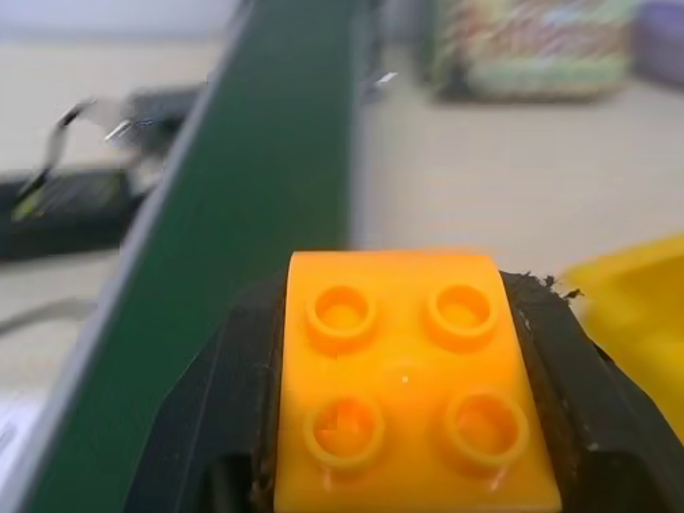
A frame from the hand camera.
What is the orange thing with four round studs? It is a toy building block held between the gripper's fingers.
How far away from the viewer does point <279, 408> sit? I'd say 6.8 centimetres.
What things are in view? Orange toy block, black gripper fingers, green panel, yellow object, blurry background items
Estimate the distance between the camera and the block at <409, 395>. 6.9 centimetres from the camera.
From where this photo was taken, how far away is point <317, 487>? 6.3 centimetres from the camera.
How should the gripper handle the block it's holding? Keep a steady, moderate grip on its sides so it doesn't slip or twist.
